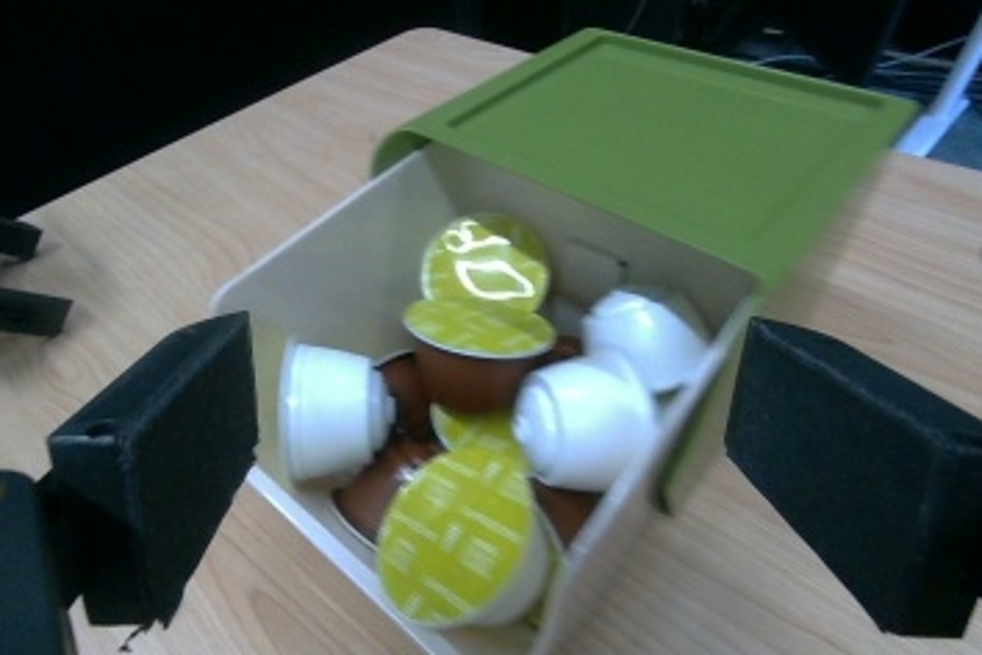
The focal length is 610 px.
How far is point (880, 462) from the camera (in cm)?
6.7
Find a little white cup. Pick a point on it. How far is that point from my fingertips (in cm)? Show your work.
Where the fingertips would meet: pixel (479, 356), depth ≈ 11.2 cm
Little white cup: pixel (337, 406), depth ≈ 19.7 cm
Forward = object depth - fingertip depth = 19.7 - 11.2 = 8.5 cm
Right of the fingertips ≈ -4.0 cm
Down from the fingertips ≈ 2.1 cm
Total distance = √(forward² + right² + down²) = √(8.5² + (-4.0)² + 2.1²) = 9.6 cm
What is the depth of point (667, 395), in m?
0.200
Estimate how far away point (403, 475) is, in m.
0.207
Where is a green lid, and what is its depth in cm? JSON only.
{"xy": [719, 148], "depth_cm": 20.8}
